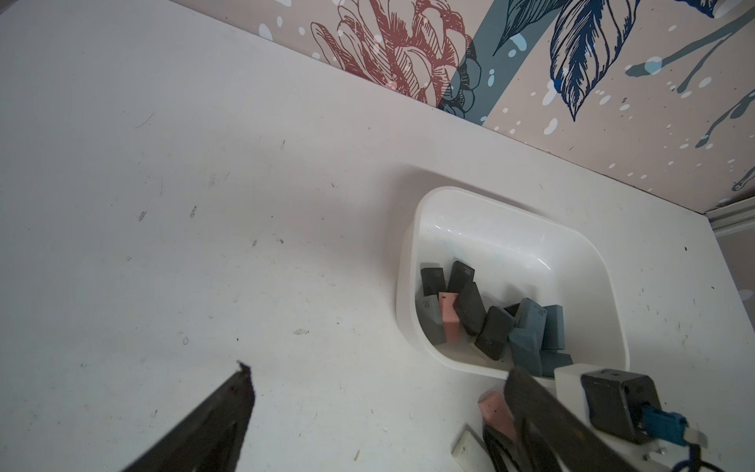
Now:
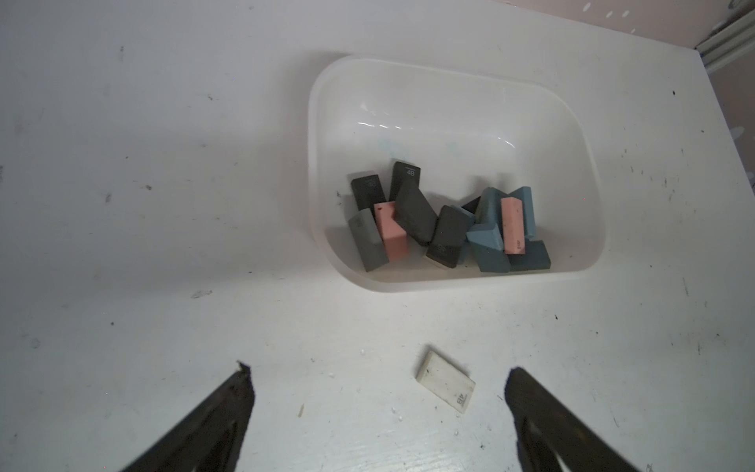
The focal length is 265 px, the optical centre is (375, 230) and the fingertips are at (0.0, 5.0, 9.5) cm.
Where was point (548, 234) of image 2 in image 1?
[575, 350]
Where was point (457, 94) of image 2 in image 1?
[512, 223]
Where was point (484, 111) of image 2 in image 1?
[529, 237]
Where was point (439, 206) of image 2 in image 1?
[488, 305]
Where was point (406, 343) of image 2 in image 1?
[447, 418]
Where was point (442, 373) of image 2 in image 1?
[475, 454]
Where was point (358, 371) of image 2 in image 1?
[406, 432]
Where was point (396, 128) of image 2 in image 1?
[458, 233]
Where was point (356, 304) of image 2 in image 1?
[411, 371]
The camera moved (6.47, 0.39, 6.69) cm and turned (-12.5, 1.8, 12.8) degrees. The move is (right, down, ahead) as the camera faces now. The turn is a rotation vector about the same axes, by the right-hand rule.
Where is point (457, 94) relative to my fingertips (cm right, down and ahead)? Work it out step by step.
In image 1: (512, 223)
Lens distortion: small, but non-square pixels can throw off triangulation
Depth ~ 23.5 cm
Right of the camera ~ 7.3 cm
Down from the camera ~ -11.3 cm
From the fingertips = (right, down, depth) - fingertips = (7.3, -11.3, 23.5) - (0.0, 5.0, 9.5) = (7.3, -16.3, 14.0) cm
Is that point where the fingertips would close? no
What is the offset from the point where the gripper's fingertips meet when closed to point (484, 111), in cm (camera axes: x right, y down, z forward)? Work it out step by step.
In image 1: (529, 237)
Lens distortion: small, but non-square pixels can throw off triangulation
Depth ~ 25.6 cm
Right of the camera ~ 10.5 cm
Down from the camera ~ -10.8 cm
From the fingertips = (right, down, depth) - fingertips = (10.5, -10.8, 25.6) - (0.0, 5.0, 9.5) = (10.5, -15.8, 16.1) cm
Is that point where the fingertips would close? no
